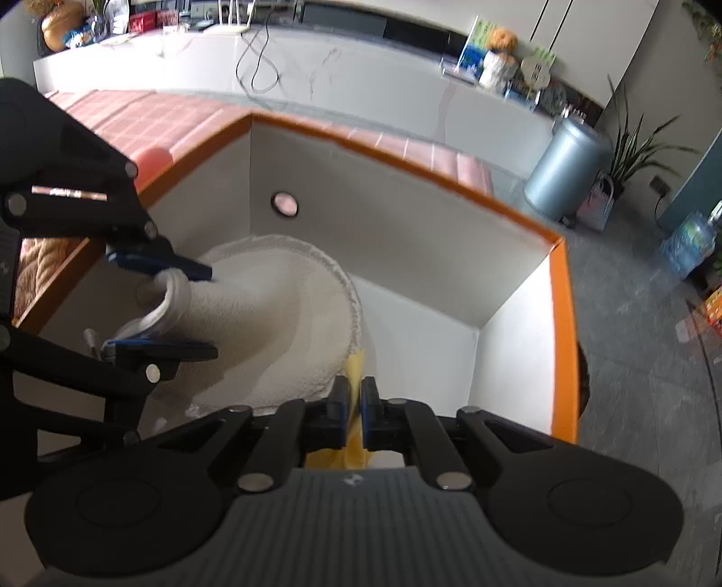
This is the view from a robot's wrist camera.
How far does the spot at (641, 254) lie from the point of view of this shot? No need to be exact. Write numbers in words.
one hundred twenty-eight centimetres

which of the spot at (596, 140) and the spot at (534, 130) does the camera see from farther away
the spot at (534, 130)

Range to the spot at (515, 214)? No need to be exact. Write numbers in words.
eighteen centimetres

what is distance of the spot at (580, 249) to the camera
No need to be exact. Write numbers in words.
one hundred fourteen centimetres

